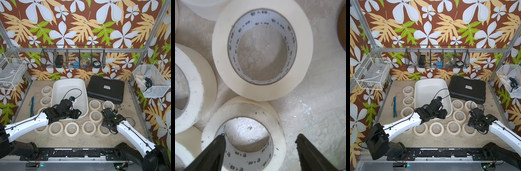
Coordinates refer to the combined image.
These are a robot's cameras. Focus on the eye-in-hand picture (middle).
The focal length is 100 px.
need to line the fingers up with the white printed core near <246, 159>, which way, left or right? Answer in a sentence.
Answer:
Relative to the end effector, the white printed core near <246, 159> falls on the left.
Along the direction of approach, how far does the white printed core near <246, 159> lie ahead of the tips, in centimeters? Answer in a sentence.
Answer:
Ignoring sideways offset, the white printed core near <246, 159> is ahead of the fingertips along the gripper's pointing direction by 2.7 centimeters.
